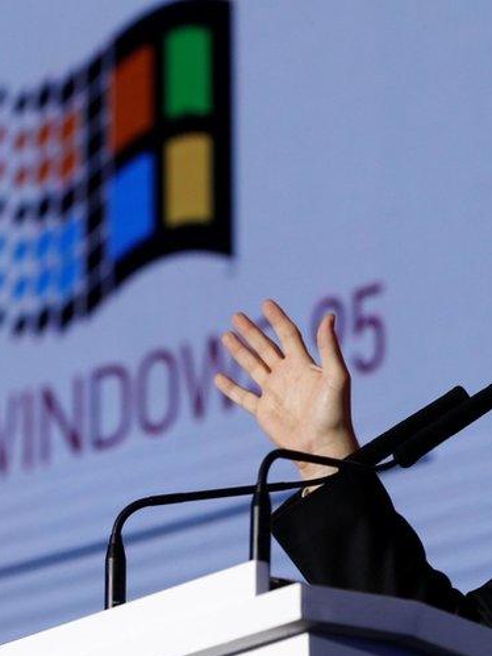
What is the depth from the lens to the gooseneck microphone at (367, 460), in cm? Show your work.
Edge pixels: (248, 555), (463, 387)
True size parallel to the image plane ≈ 26.4 cm
Size in pixels = √((463 - 248)² + (555 - 387)²) = 273 px
Focal length ≈ 7620 px
Distance = focal length × true size / size in pixels = 7620 × 26.4 / 273 = 736.9 cm
